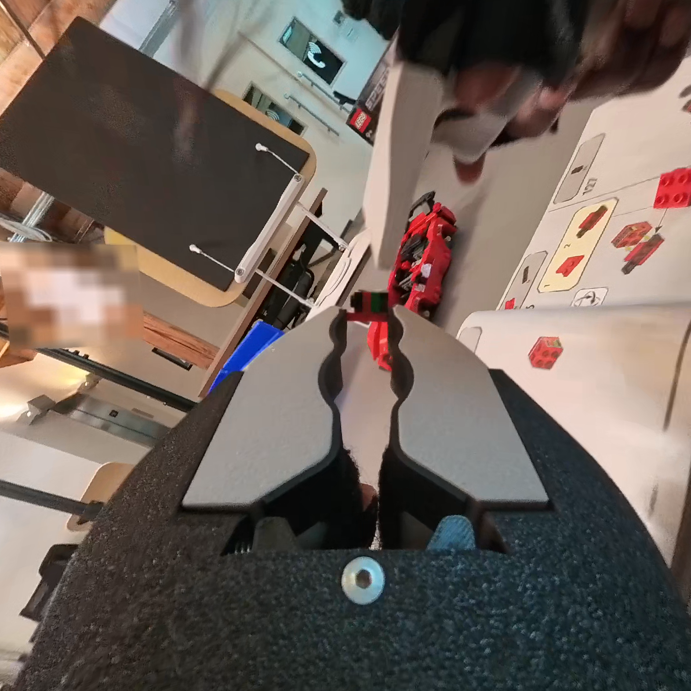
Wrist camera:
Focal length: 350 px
the spot at pixel [473, 233] to the small stacked brick block at [369, 304] depth separation: 17.6 cm.
the spot at pixel [672, 555] → the small stacked brick block at [369, 304] length: 11.8 cm.
the spot at pixel [672, 555] depth (from camera): 9.7 cm.
range offset the spot at pixel [338, 6] behind the spot at pixel [643, 383]: 448.4 cm.
depth reading for the spot at pixel [415, 92]: 9.2 cm.
the spot at pixel [550, 429] depth value: 7.5 cm.
